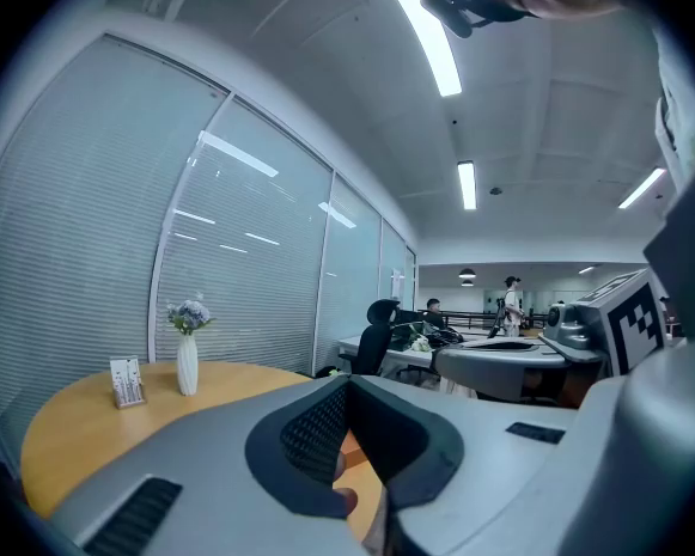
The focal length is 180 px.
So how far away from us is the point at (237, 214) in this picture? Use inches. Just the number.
38.9
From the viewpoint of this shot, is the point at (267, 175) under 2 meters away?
yes
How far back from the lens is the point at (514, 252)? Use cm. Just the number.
342.2
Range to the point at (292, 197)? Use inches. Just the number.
52.6
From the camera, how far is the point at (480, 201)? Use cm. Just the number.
346.5
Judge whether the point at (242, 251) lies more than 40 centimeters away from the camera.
yes
